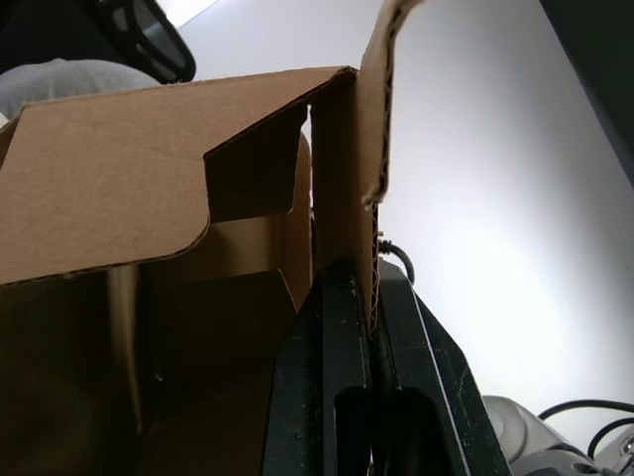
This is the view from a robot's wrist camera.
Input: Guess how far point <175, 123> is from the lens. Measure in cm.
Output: 7.2 cm
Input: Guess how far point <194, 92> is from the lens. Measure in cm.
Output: 7.5 cm
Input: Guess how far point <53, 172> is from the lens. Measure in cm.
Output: 6.7 cm
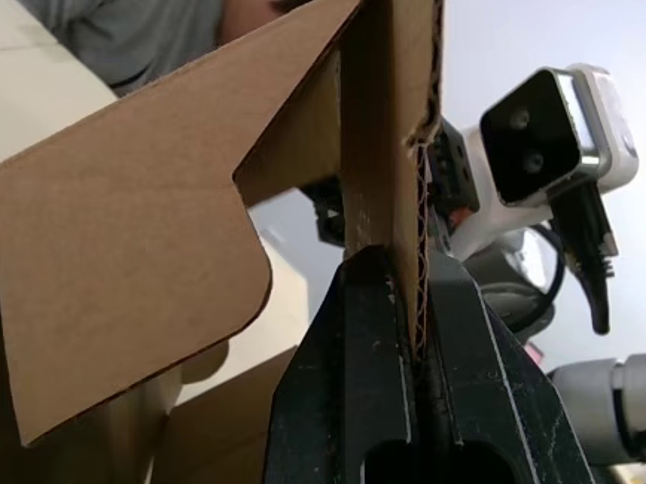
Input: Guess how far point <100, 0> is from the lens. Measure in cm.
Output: 81.7 cm
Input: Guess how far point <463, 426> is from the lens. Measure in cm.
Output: 5.9 cm
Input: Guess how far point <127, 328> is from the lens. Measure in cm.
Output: 7.3 cm
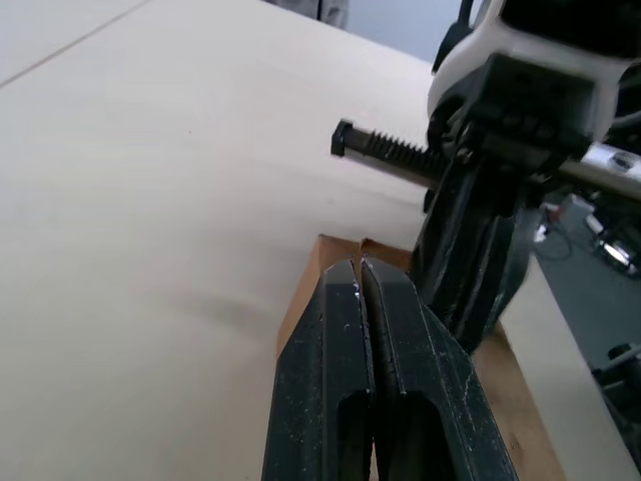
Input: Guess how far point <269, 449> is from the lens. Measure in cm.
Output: 5.3 cm
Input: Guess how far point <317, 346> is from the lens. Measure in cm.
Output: 6.4 cm
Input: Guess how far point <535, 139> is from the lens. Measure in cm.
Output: 11.2 cm
